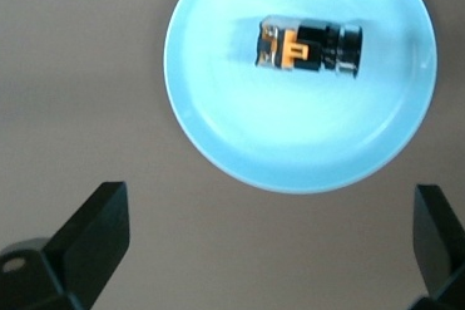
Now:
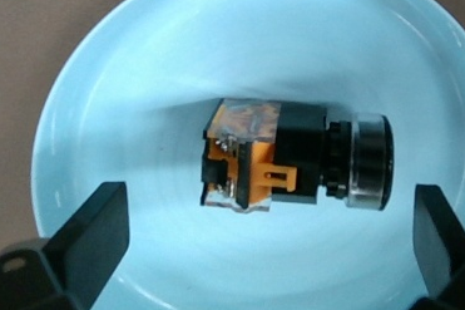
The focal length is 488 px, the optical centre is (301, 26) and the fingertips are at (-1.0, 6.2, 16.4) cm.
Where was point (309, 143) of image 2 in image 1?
[316, 34]
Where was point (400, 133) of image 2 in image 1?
[373, 45]
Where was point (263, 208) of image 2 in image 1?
[289, 70]
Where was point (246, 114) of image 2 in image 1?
[283, 18]
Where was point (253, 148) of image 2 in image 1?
[285, 34]
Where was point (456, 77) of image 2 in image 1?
[408, 12]
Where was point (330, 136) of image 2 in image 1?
[327, 34]
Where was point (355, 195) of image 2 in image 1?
[339, 67]
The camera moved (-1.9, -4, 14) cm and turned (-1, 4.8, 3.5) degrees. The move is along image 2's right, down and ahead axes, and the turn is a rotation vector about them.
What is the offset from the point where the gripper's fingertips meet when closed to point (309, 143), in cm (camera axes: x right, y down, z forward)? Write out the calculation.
In image 1: (316, 34)
Lens distortion: small
Without the rotation = (316, 34) rotated by (1, -4.8, -3.5) degrees = (275, 26)
Parallax in y = 26 - 143 = -117 px
Pixels from centre = 26 - 26 = 0 px
Depth = (focal length * move down - pixels from centre * move ahead) / parallax = (488 * (-4) - 0 * 14) / (-117) = (-1952 - 0) / (-117) = -1952 / (-117) = 16.7 cm
Right of the camera = (x - centre x) * depth / focal length = (309 - 301) * 16.7 / 488 = 0.3 cm
Down from the camera = (y - centre y) * depth / focal length = (143 - 26) * 16.7 / 488 = 4.0 cm
Offset = (right, down, depth) - fingertips = (0.3, 4.0, 16.7) - (-1.0, 6.2, 16.4) = (1.3, -2.2, 0.3) cm
Between the fingers? no
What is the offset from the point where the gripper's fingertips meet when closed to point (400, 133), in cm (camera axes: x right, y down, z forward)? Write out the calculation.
In image 1: (373, 45)
Lens distortion: small
Without the rotation = (373, 45) rotated by (1, -4.8, -3.5) degrees = (332, 33)
Parallax in y = 33 - 133 = -100 px
Pixels from centre = 33 - 26 = 7 px
Depth = (focal length * move down - pixels from centre * move ahead) / parallax = (488 * (-4) - 7 * 14) / (-100) = (-1952 - 98) / (-100) = -2050 / (-100) = 20.5 cm
Right of the camera = (x - centre x) * depth / focal length = (400 - 301) * 20.5 / 488 = 4.2 cm
Down from the camera = (y - centre y) * depth / focal length = (133 - 26) * 20.5 / 488 = 4.5 cm
Offset = (right, down, depth) - fingertips = (4.2, 4.5, 20.5) - (-1.0, 6.2, 16.4) = (5.2, -1.7, 4.1) cm
Between the fingers? no
